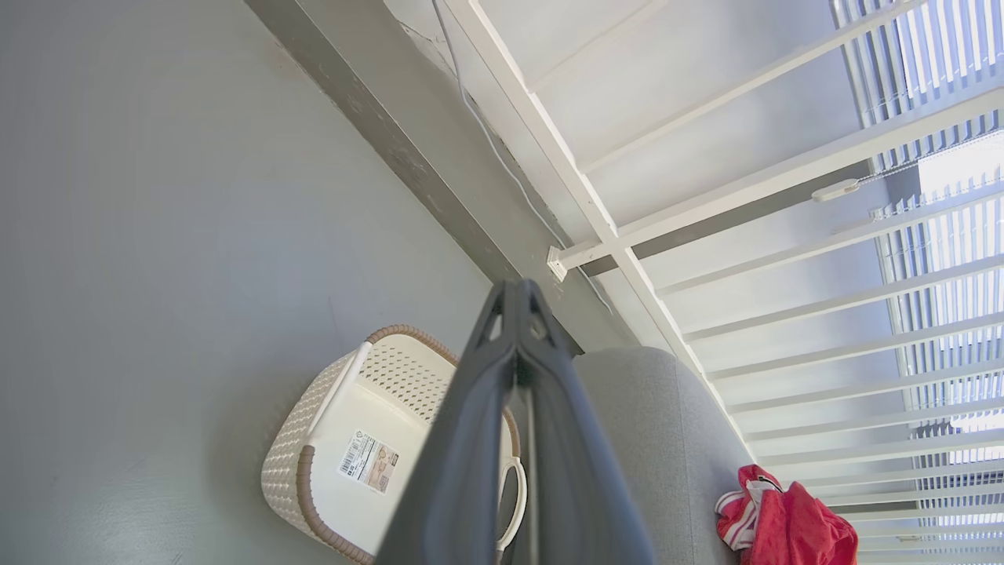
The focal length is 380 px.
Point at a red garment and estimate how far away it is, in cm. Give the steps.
Pixel: (779, 524)
Edges: (722, 515), (836, 515)
Apparent size = 836 − 722 = 114 px
Physical size ≈ 14.0 cm
Depth = focal length × physical size ÷ apparent size = 380 × 14.0 ÷ 114 = 46.7 cm
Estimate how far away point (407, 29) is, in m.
0.82
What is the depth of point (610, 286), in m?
1.24
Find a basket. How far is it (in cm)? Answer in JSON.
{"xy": [347, 448], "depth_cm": 48.9}
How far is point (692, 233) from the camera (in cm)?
104.6
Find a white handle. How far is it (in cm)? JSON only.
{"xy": [514, 464], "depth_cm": 53.0}
